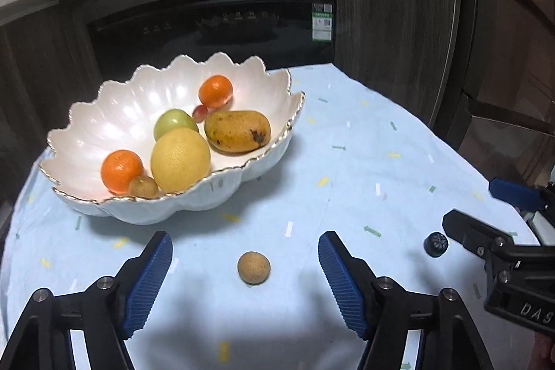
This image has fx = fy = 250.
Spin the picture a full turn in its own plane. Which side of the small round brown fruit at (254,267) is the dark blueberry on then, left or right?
Right.
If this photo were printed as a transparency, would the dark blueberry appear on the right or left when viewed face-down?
Left.
